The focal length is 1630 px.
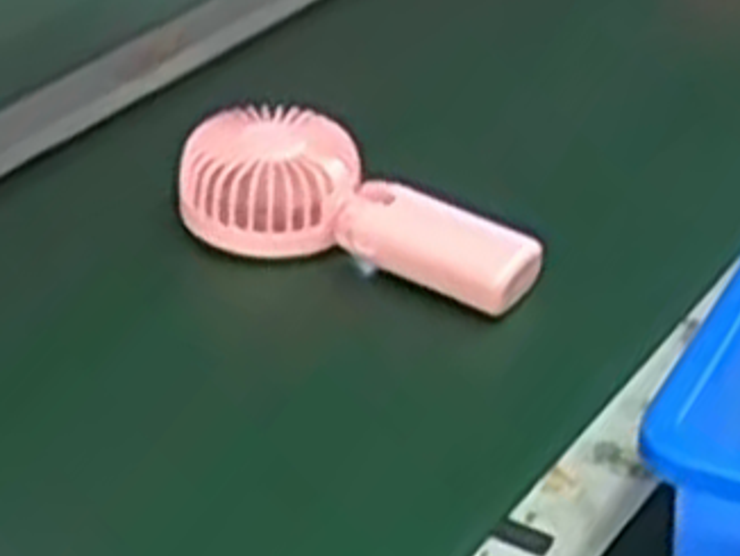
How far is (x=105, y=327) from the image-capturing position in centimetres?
82.7

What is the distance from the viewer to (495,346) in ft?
2.555

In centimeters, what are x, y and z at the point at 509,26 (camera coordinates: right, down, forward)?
(11.1, -20.0, 129.5)

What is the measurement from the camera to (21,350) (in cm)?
83.1

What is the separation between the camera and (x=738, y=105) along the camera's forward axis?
1.242 m

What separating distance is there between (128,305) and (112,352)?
1.08 inches

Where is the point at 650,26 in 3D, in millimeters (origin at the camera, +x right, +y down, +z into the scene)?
(211, -190, 1233)

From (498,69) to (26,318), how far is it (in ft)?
1.978

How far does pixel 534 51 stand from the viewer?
1.304 m

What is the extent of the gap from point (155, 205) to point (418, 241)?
0.136m

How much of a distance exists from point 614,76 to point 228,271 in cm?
56.7

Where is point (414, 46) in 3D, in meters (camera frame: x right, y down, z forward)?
(0.036, -0.189, 1.329)

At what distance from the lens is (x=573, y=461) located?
0.639m

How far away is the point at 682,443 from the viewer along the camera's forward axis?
524 millimetres

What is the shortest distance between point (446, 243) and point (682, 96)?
22.13 inches

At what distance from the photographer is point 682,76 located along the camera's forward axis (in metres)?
1.253

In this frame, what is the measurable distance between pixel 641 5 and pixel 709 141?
13.2 cm

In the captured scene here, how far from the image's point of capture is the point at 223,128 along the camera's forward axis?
2.643 feet
